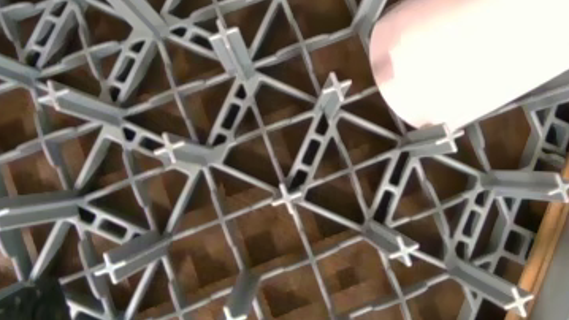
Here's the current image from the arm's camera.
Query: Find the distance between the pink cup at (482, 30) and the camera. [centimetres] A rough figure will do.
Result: about 20 cm
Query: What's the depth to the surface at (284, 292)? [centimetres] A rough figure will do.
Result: about 30 cm
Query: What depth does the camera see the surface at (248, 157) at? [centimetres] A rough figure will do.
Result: about 30 cm
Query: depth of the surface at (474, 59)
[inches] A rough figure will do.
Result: about 8 in
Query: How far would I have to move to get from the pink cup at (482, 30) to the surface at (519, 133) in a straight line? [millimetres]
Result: about 116 mm
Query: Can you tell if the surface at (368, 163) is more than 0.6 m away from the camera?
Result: no
